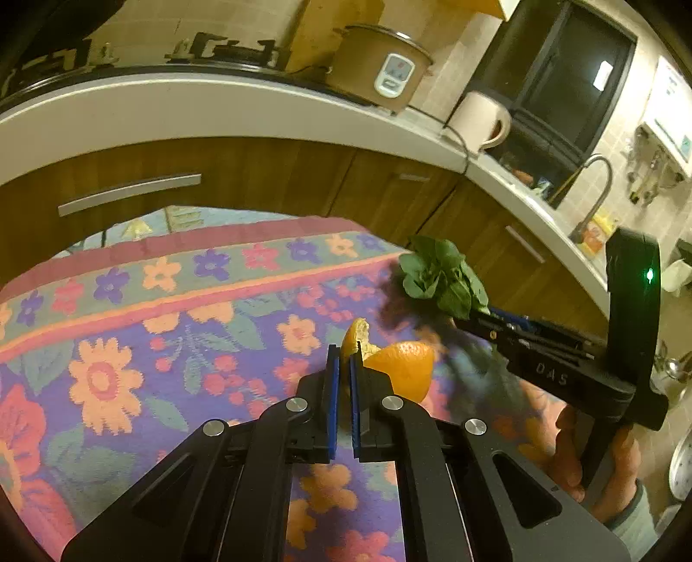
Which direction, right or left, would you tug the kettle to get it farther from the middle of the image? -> right
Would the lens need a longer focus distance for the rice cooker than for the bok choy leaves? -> yes
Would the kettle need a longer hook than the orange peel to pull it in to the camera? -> yes
